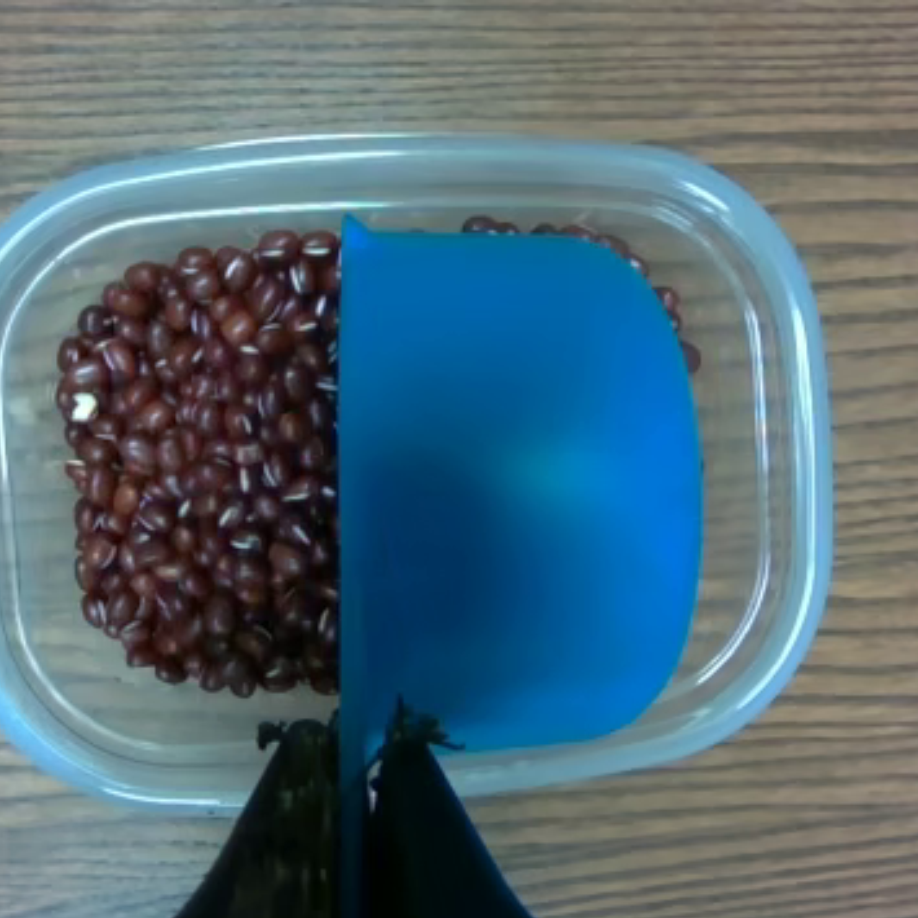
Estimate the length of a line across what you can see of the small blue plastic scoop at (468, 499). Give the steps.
True span ~ 4.7 cm
Edges: (342, 499), (699, 499)
Apparent span = 699 - 342 = 357 px
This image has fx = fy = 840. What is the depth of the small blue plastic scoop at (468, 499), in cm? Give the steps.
Depth = focal length * true span / apparent span = 840 * 4.7 / 357 = 11.1 cm
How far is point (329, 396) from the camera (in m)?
0.166
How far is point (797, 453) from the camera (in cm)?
15.5
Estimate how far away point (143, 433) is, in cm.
16.8
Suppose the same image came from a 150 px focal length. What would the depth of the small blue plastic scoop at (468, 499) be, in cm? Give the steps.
Depth = focal length * true span / apparent span = 150 * 4.7 / 357 = 2.0 cm
